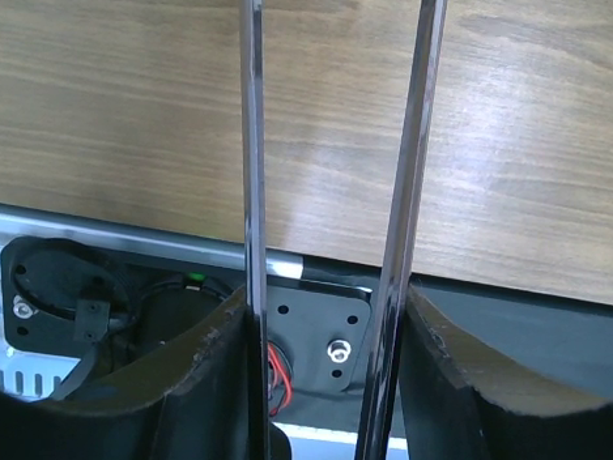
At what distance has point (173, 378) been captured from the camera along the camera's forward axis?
82 millimetres

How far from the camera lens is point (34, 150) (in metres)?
0.259

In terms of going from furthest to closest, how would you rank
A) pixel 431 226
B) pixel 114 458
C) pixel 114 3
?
pixel 431 226 → pixel 114 3 → pixel 114 458

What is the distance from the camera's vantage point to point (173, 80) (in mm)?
246

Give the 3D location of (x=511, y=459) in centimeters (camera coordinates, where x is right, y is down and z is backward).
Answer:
(2.1, 2.4, -5.2)

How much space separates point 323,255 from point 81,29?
0.531 ft

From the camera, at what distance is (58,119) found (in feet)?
0.829

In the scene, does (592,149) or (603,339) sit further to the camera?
(603,339)

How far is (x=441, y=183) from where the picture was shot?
0.271 metres

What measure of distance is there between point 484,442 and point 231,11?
8.69 inches

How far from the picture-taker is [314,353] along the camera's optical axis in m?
0.309

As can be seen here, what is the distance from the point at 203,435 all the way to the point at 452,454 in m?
0.041

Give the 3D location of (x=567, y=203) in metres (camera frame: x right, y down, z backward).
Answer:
(0.146, -0.015, -0.277)

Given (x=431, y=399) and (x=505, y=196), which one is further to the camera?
(x=505, y=196)

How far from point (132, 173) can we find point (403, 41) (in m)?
0.149

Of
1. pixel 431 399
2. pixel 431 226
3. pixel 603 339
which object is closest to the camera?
pixel 431 399

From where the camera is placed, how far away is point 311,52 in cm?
24.1

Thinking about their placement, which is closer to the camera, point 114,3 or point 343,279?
point 114,3

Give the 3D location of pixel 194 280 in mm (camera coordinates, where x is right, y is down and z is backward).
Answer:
(-61, 27, -281)

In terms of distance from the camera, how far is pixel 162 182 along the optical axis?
267 millimetres

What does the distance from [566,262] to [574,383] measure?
0.095m

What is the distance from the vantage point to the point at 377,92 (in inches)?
9.82

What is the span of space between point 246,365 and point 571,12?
0.224 m
